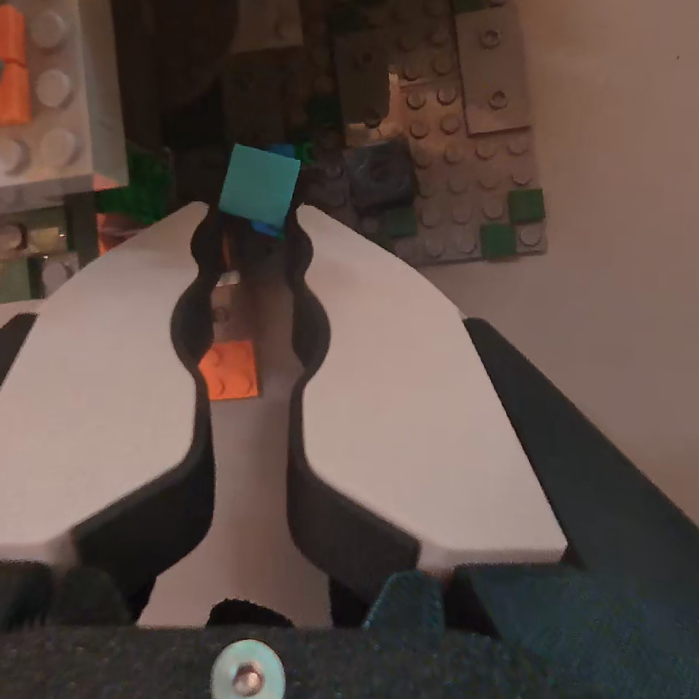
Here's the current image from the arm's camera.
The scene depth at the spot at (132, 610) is 183 mm.
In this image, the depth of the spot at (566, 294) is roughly 173 mm.
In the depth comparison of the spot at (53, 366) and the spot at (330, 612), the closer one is the spot at (53, 366).
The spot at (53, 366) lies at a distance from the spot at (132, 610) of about 127 mm.
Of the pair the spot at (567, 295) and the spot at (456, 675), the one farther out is the spot at (567, 295).
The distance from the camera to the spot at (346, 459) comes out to 76 mm.
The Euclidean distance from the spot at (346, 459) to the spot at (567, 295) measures 117 mm.
